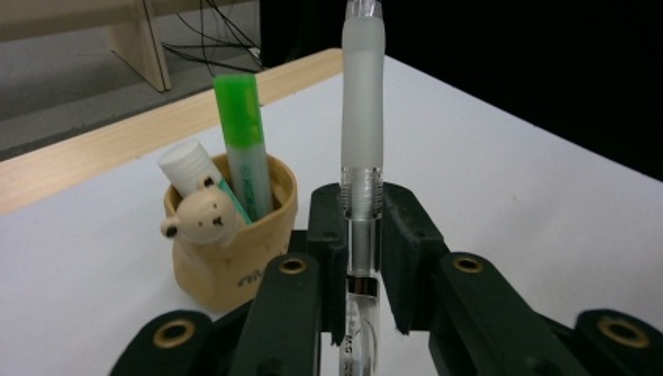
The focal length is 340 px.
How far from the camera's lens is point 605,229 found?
1.064 ft

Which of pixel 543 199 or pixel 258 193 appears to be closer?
pixel 258 193

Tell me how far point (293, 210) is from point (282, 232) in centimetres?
1.5

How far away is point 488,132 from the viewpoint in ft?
1.387

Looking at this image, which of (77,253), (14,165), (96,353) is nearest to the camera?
(96,353)

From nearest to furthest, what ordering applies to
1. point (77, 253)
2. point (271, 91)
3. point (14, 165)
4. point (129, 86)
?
1. point (77, 253)
2. point (14, 165)
3. point (271, 91)
4. point (129, 86)

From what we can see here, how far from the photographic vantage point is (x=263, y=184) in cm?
22.2

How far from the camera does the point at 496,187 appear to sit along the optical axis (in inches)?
13.76

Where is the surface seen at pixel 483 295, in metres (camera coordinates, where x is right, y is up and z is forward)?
(0.027, -0.019, 0.061)

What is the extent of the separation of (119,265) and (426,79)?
45.0cm

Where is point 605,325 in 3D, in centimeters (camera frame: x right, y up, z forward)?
(4.6, -2.3, 5.7)

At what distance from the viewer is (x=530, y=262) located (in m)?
0.286

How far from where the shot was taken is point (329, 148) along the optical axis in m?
0.365

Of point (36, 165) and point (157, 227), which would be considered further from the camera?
point (36, 165)

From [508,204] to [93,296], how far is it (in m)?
0.356

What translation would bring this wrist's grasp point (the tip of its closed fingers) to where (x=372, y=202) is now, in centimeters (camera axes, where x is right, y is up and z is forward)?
(0.0, 0.4, -3.5)

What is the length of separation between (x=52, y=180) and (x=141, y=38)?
1.434 metres

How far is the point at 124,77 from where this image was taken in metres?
1.690

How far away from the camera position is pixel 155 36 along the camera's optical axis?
144.7 cm

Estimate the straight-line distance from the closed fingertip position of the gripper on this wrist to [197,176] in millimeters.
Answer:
110

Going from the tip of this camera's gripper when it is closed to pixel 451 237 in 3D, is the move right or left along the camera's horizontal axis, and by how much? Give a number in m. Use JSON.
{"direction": "right", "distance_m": 0.095}

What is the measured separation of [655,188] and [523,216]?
188 millimetres

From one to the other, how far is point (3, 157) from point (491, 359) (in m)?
1.689

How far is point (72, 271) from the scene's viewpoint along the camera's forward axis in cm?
23.5

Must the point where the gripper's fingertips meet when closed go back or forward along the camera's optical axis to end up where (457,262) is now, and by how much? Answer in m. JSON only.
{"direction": "back", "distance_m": 0.043}

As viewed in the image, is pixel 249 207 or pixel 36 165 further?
pixel 36 165

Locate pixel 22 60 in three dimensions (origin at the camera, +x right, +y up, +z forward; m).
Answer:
(-1.553, 0.644, 1.699)
